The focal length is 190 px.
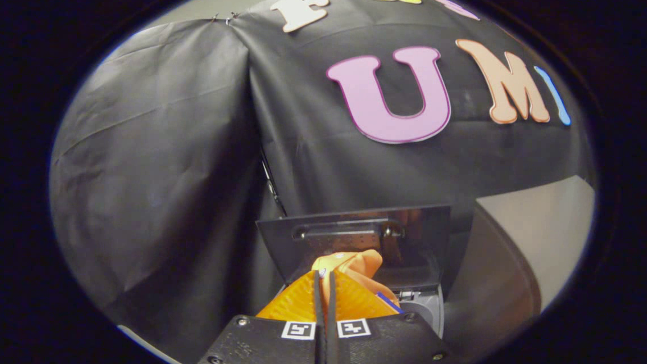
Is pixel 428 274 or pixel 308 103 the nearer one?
pixel 428 274

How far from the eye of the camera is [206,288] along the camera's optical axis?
296 millimetres

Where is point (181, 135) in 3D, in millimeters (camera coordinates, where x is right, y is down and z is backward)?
(-324, -130, -322)

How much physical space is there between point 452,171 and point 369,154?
0.236 m

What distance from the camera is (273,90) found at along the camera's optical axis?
0.485 meters

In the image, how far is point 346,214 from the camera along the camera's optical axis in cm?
28.3

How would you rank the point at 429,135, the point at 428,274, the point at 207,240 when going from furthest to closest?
the point at 429,135 → the point at 207,240 → the point at 428,274

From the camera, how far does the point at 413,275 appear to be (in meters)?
0.274

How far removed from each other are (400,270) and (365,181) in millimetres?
301

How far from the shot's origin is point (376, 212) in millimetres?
266

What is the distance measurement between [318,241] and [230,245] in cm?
24.6

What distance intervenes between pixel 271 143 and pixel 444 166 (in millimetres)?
484

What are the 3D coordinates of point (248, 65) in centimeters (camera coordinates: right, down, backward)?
(-24.4, -44.4, -45.4)

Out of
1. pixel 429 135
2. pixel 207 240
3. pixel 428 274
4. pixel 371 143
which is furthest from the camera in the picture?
pixel 371 143

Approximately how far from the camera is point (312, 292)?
0.318 feet

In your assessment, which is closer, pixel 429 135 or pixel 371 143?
pixel 429 135

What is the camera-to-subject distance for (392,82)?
0.387 meters

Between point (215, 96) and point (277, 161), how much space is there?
29.3 cm

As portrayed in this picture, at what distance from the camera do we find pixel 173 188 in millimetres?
298

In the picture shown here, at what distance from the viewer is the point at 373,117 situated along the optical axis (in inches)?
17.72

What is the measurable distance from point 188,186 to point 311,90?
43.0 centimetres

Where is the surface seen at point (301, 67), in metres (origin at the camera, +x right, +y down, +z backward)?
(-0.065, -0.390, -0.451)

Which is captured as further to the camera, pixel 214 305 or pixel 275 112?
pixel 275 112
